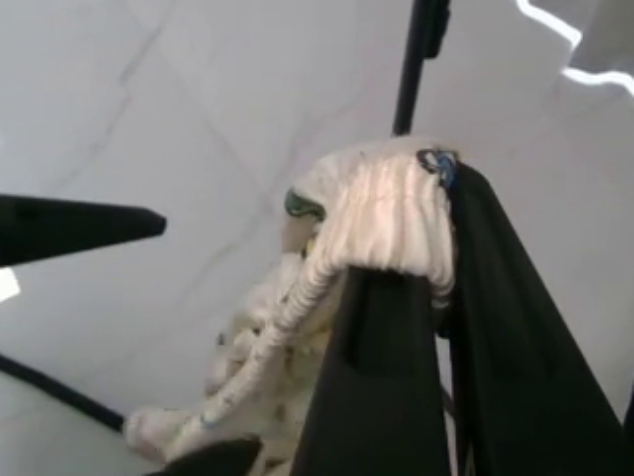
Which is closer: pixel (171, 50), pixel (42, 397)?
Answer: pixel (42, 397)
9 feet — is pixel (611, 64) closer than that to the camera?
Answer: yes
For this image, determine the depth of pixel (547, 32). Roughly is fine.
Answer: 5 feet
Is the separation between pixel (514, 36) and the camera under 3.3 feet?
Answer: no
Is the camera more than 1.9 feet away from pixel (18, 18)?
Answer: yes
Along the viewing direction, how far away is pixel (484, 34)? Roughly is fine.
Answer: 5 feet
